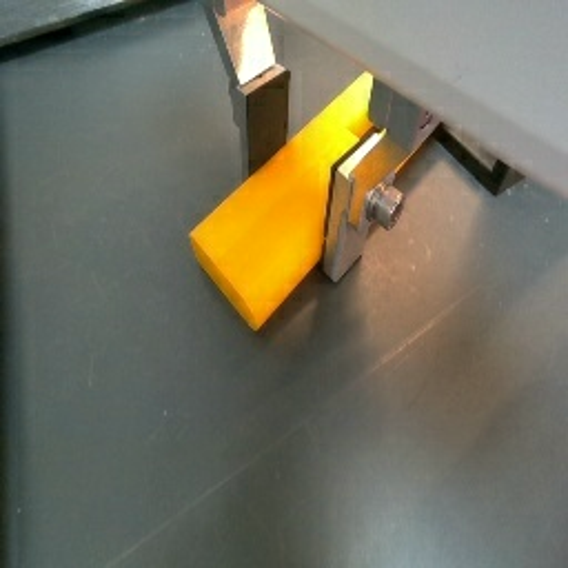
- Estimate, in the real 3D scene, the distance from point (x=427, y=191) to point (x=500, y=449).
(A) 0.033 m (B) 0.020 m (C) 0.089 m (D) 0.054 m
- C
- Is point (x=349, y=524) less than 0.041 m from the camera?
(A) No (B) Yes
- A
- At what distance from the camera does point (x=500, y=449) appear?
(A) 0.109 m (B) 0.034 m (C) 0.061 m
- A
- Give me the range from the camera to point (x=427, y=191).
(A) 0.280 m (B) 0.054 m (C) 0.162 m (D) 0.094 m
- C
- Which one is deeper in the image, point (x=209, y=276) or point (x=183, y=178)?
(A) point (x=183, y=178) (B) point (x=209, y=276)
- A
